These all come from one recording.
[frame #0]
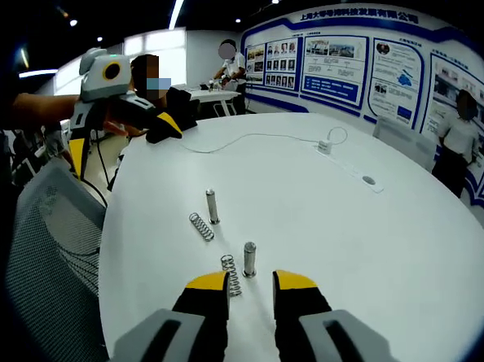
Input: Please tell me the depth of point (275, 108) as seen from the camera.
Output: 11.1 ft
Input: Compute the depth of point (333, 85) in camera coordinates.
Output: 6.3 ft
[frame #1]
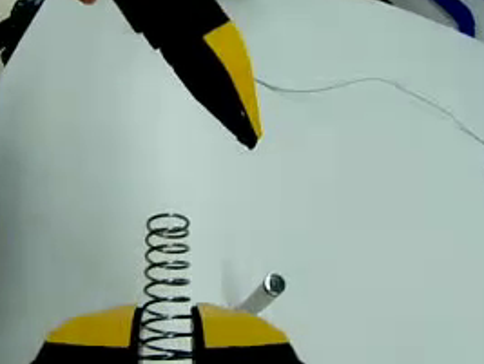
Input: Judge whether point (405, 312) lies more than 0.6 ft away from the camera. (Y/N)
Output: Y
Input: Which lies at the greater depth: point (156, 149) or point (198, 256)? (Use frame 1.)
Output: Point (156, 149)
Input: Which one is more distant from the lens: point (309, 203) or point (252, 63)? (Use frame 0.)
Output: Point (252, 63)
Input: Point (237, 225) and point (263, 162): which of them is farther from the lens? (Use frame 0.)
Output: Point (263, 162)
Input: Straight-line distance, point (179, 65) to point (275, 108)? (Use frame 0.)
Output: 9.0 ft
